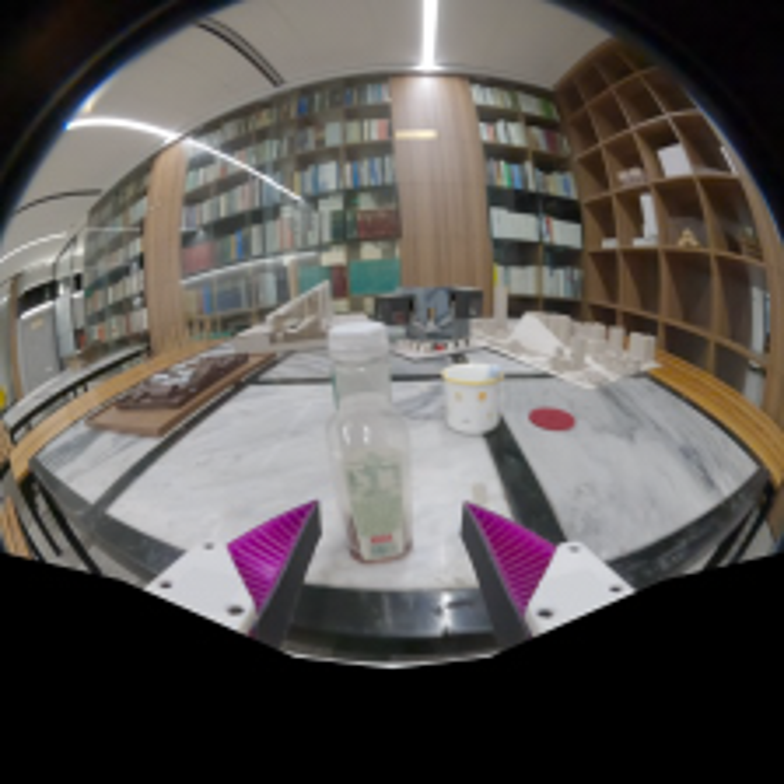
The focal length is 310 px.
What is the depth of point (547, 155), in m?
1.906
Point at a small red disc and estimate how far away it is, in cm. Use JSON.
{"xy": [551, 418], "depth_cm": 49.2}
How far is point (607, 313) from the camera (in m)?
2.294
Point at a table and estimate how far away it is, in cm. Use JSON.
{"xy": [631, 456], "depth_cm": 34.8}
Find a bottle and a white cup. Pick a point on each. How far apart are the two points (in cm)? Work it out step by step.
Bottle: at (365, 435), depth ≈ 20.4 cm
White cup: at (470, 397), depth ≈ 43.8 cm
Offset across the image ≈ 13.4 cm
Depth offset = 43.8 - 20.4 = 23.4 cm
Straight-line distance = sqrt(offset across the image^2 + depth offset^2) = sqrt(13.4^2 + 23.4^2) = 27.0 cm
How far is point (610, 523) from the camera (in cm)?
24.6
